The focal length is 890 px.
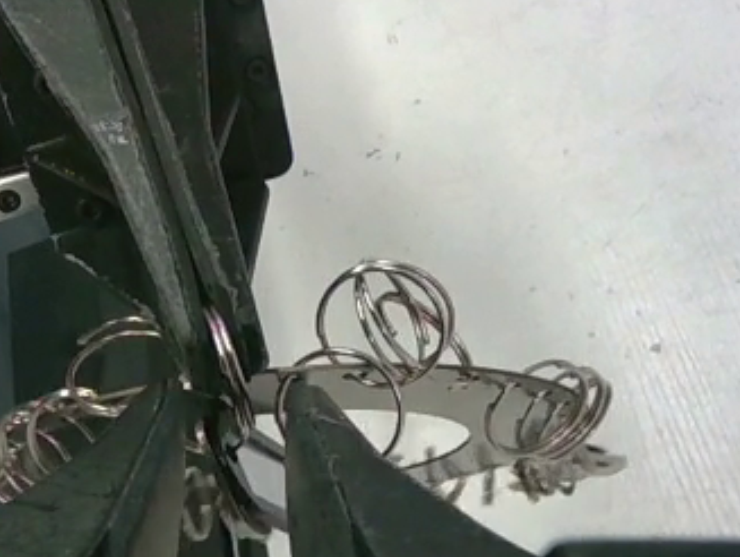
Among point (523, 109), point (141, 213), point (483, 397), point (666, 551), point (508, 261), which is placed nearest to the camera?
point (666, 551)

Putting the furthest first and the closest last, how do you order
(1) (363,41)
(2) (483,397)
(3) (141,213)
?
(1) (363,41)
(2) (483,397)
(3) (141,213)

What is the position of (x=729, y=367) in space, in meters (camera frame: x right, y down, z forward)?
(0.172, 0.043, 0.454)

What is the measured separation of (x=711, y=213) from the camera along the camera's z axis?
1.591 ft

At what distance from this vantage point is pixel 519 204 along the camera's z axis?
51.7 centimetres

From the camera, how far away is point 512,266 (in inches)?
19.84

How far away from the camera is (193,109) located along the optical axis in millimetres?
151

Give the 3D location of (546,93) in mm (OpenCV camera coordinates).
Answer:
(101, -107, 538)

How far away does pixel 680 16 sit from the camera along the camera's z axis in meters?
0.533

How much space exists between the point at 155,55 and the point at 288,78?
0.454m

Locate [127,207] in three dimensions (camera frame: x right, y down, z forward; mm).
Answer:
(-41, -12, 146)

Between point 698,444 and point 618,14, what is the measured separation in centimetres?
25.4

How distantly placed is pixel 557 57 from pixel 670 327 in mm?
177

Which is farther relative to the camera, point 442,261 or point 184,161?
point 442,261

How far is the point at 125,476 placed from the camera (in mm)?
96

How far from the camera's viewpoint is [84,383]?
550 millimetres

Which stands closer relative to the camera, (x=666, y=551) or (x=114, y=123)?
(x=666, y=551)

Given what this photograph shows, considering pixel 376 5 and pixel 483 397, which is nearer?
pixel 483 397

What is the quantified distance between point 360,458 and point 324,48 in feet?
1.714

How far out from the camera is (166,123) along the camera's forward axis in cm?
14.9

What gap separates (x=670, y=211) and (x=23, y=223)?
423 millimetres

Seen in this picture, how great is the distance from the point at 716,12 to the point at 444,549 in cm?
51.4

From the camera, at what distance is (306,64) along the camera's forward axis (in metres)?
0.597
